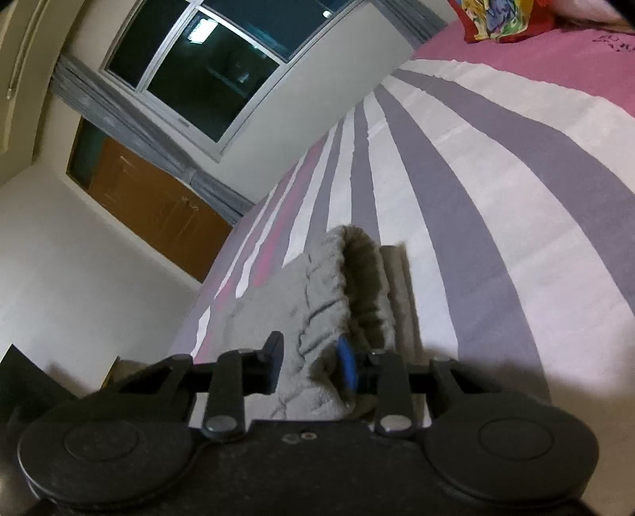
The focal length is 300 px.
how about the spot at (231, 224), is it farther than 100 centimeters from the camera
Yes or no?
yes

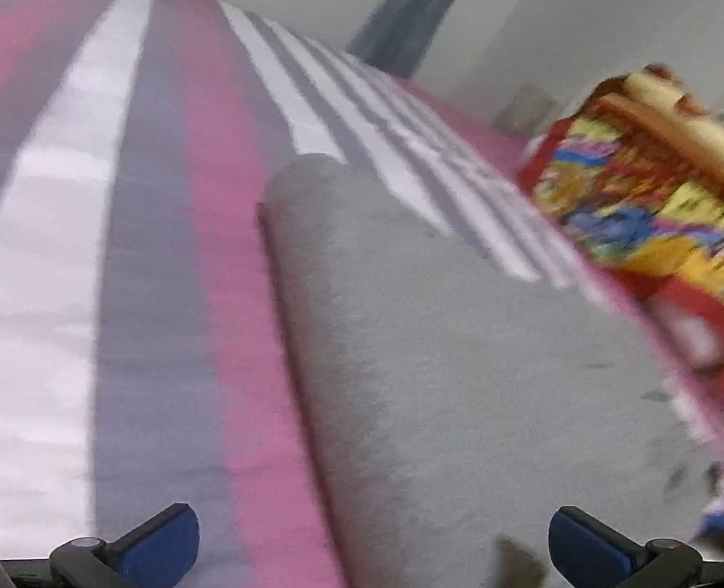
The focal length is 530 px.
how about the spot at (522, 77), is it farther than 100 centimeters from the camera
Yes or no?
yes

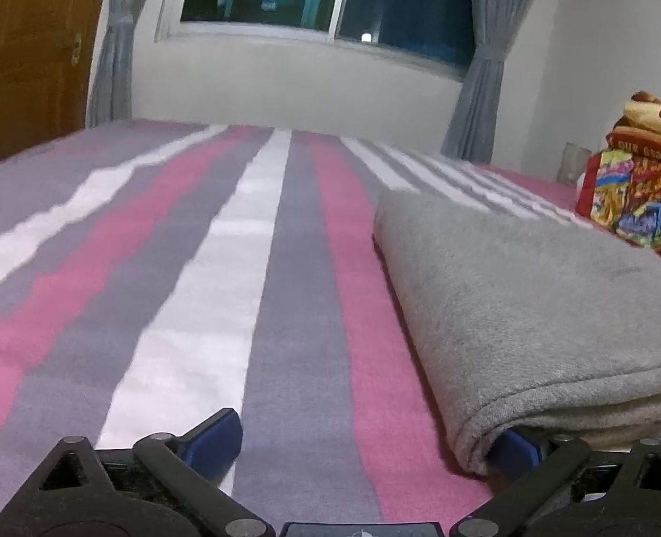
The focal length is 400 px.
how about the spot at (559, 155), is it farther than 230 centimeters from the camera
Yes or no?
no

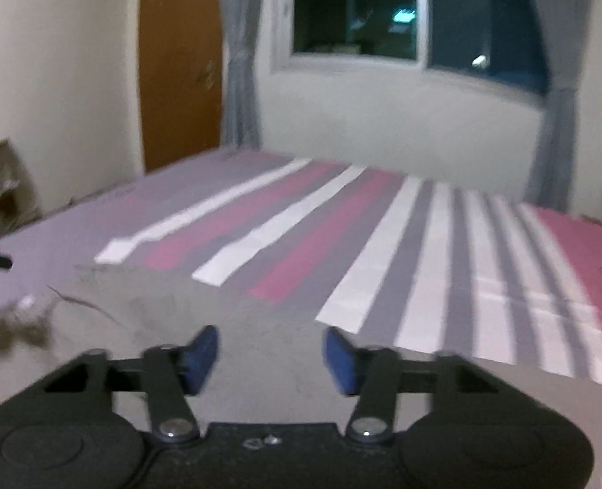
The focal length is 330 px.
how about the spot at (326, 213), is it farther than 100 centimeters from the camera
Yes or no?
no

